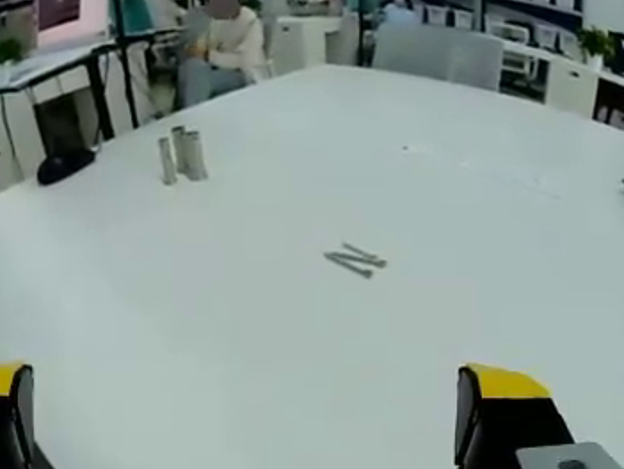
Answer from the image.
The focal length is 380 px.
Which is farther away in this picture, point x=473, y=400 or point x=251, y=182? Point x=251, y=182
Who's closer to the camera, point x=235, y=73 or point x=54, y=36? Point x=54, y=36
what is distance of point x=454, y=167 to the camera 526 mm
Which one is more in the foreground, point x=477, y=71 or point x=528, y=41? Point x=477, y=71
